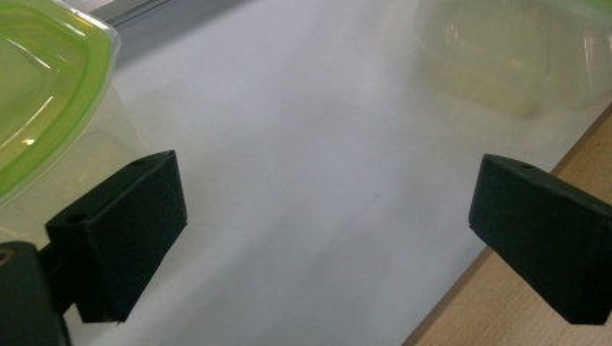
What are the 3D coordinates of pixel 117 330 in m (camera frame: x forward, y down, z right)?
(0.118, 0.060, -0.071)

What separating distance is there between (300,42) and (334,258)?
0.135 metres

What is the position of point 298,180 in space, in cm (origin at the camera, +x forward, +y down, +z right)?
(14.7, 0.4, -0.4)

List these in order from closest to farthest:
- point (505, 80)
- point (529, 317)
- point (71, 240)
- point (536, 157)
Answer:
point (71, 240)
point (529, 317)
point (536, 157)
point (505, 80)

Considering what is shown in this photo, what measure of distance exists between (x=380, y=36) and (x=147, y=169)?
0.166 metres

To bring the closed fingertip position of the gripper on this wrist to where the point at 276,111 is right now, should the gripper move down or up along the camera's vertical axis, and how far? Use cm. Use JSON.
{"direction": "up", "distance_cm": 3.5}

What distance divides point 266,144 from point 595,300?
0.129 m

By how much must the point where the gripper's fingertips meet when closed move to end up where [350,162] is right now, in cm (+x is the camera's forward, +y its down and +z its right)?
(4.0, -0.7, 1.1)

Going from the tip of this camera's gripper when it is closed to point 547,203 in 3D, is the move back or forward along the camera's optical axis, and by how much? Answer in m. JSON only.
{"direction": "back", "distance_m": 0.041}

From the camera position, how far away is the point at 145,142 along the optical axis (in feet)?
0.531

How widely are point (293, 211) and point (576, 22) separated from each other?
0.215 metres

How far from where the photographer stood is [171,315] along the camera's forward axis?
120mm

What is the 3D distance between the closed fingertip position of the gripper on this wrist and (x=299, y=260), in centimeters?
4.0

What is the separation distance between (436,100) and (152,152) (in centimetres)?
15.1

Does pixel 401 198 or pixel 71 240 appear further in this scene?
pixel 401 198

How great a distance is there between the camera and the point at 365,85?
17.5 cm

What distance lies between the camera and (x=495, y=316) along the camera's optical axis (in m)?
0.124

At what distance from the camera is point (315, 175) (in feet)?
0.486

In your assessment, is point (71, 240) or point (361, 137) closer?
point (71, 240)

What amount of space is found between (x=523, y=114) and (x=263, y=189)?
13.9 cm

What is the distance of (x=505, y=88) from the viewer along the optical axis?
17.1 cm

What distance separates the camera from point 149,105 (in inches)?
6.84

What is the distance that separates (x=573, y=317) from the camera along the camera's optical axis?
0.066 meters

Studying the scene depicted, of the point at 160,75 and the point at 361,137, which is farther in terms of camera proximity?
the point at 160,75

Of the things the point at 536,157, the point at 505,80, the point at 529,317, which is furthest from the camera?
the point at 505,80

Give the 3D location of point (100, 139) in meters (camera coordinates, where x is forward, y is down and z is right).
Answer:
(0.164, -0.018, -0.108)

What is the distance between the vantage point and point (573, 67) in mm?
177
